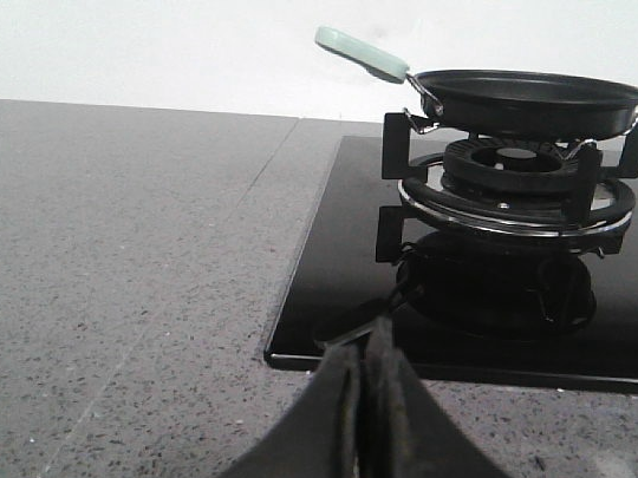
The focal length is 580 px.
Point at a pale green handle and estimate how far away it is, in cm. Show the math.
Pixel: (382, 64)
Opposite edges: (316, 34), (405, 75)
Size in pixels = √((405 − 316)² + (75 − 34)²) = 98 px
Physical size ≈ 6.1 cm
Distance = focal length × physical size ÷ size in pixels = 580 × 6.1 ÷ 98 = 36.1 cm
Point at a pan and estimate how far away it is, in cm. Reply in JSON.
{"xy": [584, 118], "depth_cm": 35.2}
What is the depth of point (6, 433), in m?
0.208
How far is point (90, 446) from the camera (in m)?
0.204
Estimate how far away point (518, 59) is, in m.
0.677
